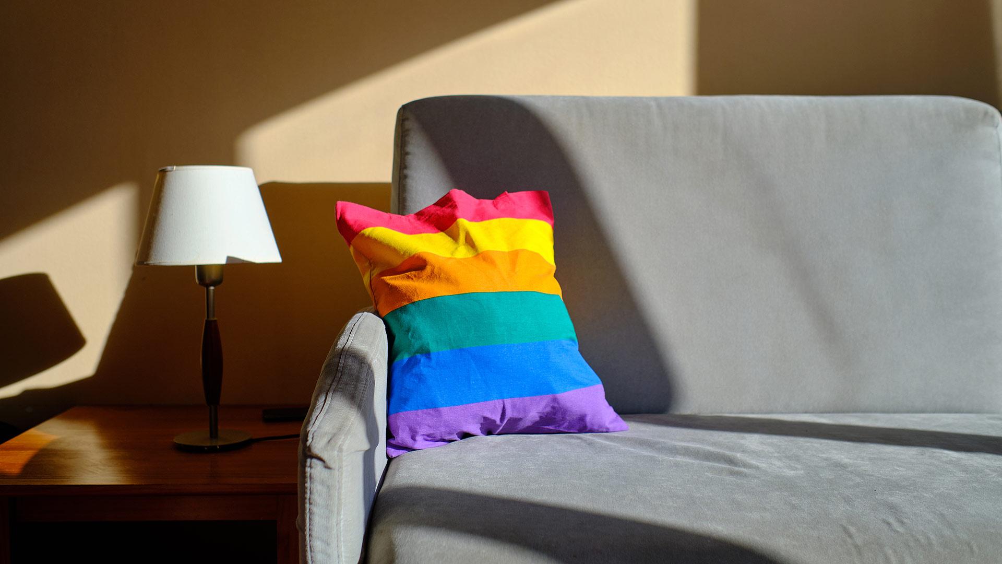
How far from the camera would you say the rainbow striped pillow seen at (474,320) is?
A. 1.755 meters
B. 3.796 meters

A

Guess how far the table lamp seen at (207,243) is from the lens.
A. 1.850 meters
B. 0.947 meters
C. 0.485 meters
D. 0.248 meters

A

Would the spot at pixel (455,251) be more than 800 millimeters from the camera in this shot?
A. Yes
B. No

A

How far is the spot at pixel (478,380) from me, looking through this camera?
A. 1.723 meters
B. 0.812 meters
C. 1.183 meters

A

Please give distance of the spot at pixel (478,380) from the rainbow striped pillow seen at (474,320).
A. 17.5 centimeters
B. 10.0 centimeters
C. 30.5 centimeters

B

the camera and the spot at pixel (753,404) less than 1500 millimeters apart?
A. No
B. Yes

A

